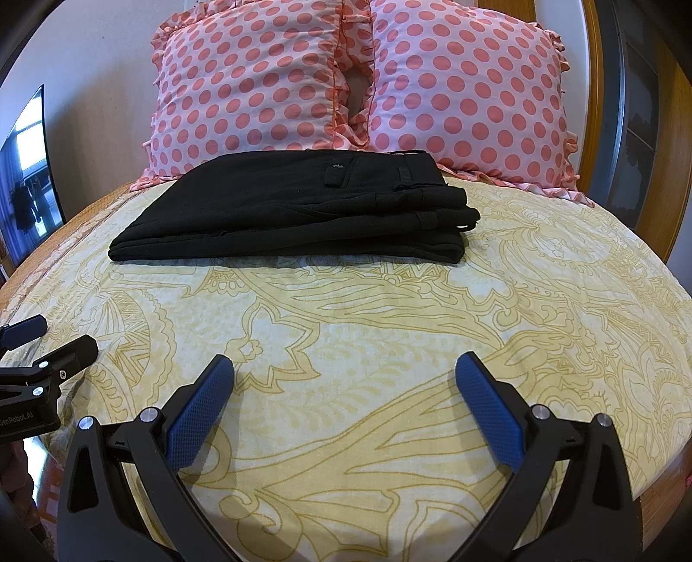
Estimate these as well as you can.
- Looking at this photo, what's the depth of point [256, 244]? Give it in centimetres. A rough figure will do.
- Somewhere near 17 cm.
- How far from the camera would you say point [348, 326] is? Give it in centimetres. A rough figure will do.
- That's 13 cm.
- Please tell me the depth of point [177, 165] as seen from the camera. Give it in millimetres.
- Depth: 421 mm.
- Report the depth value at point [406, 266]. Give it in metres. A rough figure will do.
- I'd estimate 0.17 m.
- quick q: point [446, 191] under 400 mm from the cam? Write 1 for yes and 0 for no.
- 1
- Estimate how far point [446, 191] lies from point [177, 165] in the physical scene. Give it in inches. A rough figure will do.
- I get 20 in.
